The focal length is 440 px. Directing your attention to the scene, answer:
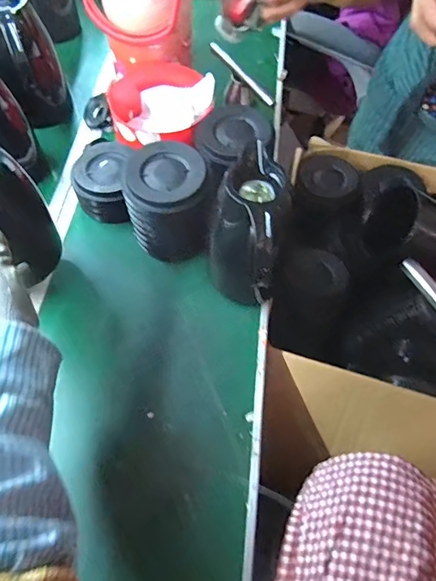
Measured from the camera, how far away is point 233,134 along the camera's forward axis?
2.203 feet

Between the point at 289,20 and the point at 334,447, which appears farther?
the point at 289,20

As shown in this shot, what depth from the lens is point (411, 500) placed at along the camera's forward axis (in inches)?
18.26

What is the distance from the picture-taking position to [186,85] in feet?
2.612

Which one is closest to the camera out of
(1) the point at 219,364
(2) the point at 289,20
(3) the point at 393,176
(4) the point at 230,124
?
(1) the point at 219,364

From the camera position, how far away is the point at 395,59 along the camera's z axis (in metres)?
0.781

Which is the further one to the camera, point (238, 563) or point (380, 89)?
point (380, 89)

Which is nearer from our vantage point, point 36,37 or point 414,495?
point 414,495

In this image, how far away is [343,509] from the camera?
464 millimetres

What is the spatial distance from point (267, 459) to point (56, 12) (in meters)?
0.992

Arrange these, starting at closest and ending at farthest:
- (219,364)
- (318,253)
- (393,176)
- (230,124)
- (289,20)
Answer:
(219,364), (230,124), (318,253), (393,176), (289,20)

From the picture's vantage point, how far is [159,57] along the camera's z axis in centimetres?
78.0

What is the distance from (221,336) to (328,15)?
2.996 feet

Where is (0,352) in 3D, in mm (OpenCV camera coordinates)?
(-183, 52, 366)

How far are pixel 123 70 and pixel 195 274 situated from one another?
0.433m

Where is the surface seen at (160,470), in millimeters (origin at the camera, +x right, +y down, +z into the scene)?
(-70, 222, 536)

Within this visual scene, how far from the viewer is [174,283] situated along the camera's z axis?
2.159ft

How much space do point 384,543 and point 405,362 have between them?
1.099 ft

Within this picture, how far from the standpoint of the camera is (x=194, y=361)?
0.601 m

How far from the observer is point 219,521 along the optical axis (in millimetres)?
512

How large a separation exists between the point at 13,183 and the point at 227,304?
314 mm

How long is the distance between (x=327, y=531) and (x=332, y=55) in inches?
42.45

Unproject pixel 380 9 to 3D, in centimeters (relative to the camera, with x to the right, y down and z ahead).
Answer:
(38.6, -66.9, 103.8)
